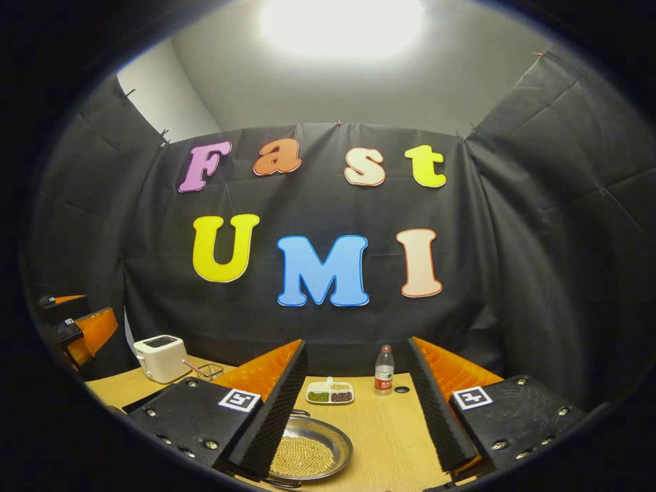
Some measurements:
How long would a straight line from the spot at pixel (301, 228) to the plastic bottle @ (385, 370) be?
Looks like 66.7 centimeters.

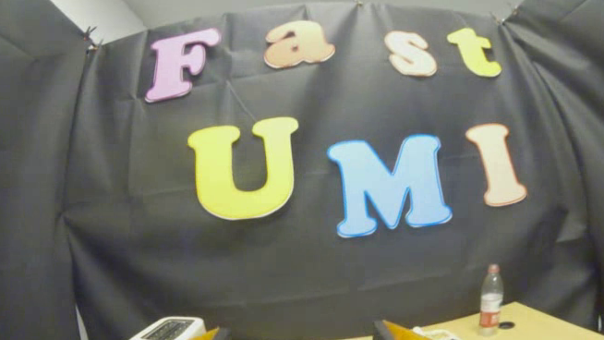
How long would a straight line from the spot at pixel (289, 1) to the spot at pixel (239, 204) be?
Looks like 265.1 centimeters.

